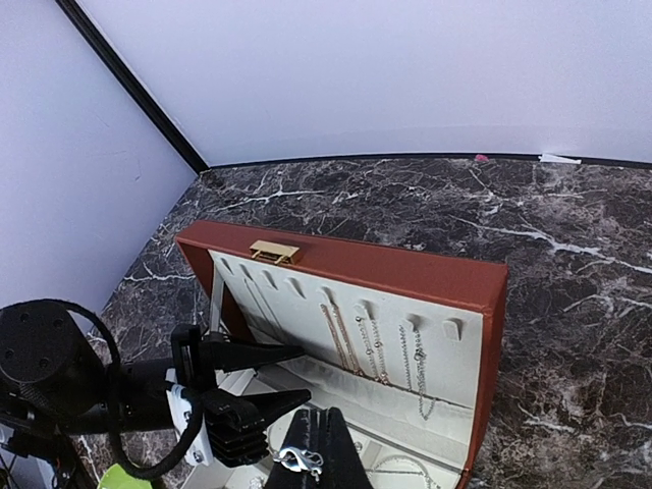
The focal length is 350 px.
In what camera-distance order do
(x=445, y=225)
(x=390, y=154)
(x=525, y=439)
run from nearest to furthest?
(x=525, y=439) < (x=445, y=225) < (x=390, y=154)

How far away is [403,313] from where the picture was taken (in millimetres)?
162

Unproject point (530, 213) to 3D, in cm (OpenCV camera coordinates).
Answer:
(26.1, -3.9, 37.2)

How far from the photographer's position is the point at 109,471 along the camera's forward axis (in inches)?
14.97

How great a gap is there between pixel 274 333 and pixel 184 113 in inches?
27.32

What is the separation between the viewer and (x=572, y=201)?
350 mm

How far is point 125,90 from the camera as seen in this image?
734mm

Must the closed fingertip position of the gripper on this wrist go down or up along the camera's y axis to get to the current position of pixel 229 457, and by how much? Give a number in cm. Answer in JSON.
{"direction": "down", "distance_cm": 5.6}

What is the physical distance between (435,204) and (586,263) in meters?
0.21

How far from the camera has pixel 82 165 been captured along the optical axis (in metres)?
0.68

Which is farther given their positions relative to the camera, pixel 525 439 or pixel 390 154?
pixel 390 154

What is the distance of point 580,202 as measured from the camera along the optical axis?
1.126 feet

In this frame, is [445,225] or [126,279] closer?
[445,225]

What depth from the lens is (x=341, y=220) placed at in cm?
51.8

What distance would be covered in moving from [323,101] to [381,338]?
1.575 feet

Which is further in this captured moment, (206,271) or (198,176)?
(198,176)

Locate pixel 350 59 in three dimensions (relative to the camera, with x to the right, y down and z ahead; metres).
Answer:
(0.051, -0.277, 0.469)

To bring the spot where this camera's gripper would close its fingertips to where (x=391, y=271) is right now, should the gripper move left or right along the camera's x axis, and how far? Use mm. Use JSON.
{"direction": "right", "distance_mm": 35}

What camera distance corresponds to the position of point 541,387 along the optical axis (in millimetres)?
256

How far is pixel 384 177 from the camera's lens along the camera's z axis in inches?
21.02

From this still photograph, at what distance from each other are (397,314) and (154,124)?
0.87 meters

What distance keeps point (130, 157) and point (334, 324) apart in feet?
2.60

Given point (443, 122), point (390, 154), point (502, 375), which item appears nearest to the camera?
point (502, 375)

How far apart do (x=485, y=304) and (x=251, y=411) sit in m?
0.12

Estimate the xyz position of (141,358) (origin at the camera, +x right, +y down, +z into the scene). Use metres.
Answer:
(-0.305, 0.195, 0.533)

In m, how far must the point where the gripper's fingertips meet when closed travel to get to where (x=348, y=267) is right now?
0.09

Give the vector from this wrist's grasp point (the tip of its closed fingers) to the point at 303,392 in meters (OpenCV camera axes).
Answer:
(-0.012, 0.068, 0.175)
